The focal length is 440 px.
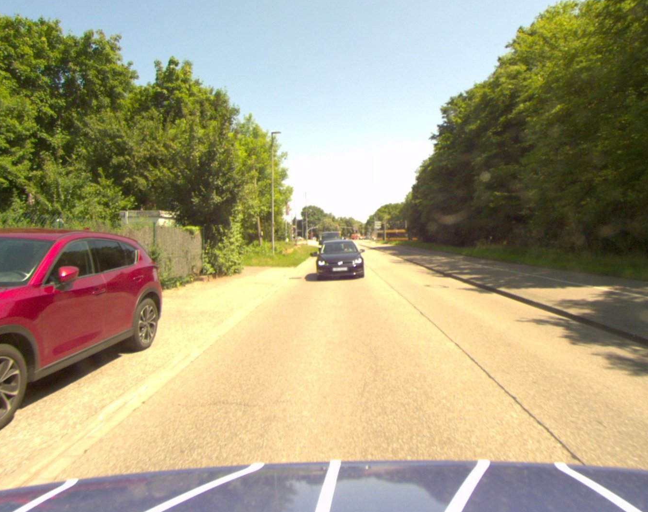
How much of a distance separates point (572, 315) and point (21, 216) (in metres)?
24.4

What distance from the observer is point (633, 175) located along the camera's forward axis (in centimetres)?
1562

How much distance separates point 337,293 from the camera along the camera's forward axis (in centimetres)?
1330

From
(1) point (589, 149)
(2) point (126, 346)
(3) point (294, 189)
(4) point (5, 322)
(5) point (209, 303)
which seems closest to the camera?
(4) point (5, 322)

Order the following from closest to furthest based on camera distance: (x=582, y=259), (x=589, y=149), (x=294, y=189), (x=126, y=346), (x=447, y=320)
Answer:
1. (x=126, y=346)
2. (x=447, y=320)
3. (x=582, y=259)
4. (x=589, y=149)
5. (x=294, y=189)

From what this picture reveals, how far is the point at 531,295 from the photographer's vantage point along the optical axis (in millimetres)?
11936

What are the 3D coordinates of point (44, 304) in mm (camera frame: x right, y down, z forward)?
(-2620, 451, 4209)

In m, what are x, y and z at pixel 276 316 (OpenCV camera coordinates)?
(-1.03, 1.31, 9.62)

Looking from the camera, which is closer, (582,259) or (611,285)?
(611,285)

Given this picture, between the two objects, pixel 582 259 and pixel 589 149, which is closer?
pixel 582 259

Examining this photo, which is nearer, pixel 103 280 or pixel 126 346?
pixel 103 280

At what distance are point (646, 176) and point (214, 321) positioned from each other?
589 inches

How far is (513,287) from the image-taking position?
13.7 m

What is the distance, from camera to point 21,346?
12.8ft

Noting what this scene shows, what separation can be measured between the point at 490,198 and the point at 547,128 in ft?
27.4

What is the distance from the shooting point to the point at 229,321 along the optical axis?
916cm

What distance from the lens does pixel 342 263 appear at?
16540 mm

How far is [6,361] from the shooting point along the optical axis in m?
3.77

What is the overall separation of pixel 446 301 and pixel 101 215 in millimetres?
16184

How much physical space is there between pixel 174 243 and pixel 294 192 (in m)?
22.2

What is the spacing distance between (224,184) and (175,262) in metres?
3.70

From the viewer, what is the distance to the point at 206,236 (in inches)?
605

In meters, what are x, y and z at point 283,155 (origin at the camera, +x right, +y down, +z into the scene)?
(-3.06, -7.64, 33.30)
